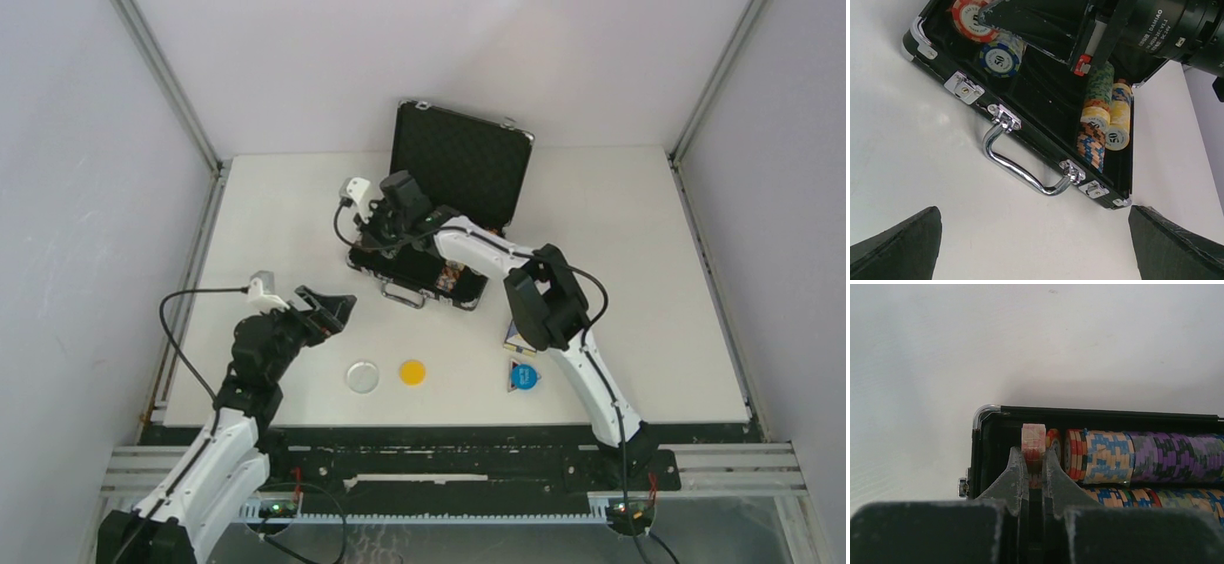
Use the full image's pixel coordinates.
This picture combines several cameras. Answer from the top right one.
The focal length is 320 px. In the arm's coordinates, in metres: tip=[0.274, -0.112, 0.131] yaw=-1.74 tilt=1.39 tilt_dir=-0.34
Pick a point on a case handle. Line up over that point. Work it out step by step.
Case handle: at (1019, 171)
Where the gripper would land: (915, 252)
Error right in the image: about 0.087 m
Error up in the image: about 0.090 m
Image right, in the arm's axes = (cos(yaw), sin(yaw)) = (cos(-1.74), sin(-1.74)) = (-0.168, -0.986)
Image up, in the arm's axes = (-sin(yaw), cos(yaw)) = (0.986, -0.168)
Move = error right * image right + error up * image up = 0.087 * (-0.168, -0.986) + 0.090 * (0.986, -0.168) = (0.074, -0.101) m
New position = tip + move = (0.274, -0.112) + (0.074, -0.101) = (0.348, -0.213) m
Length of the move = sqrt(0.074^2 + (-0.101)^2) = 0.125 m
Lined up already (within 0.02 m)? 0.125 >= 0.02, so no
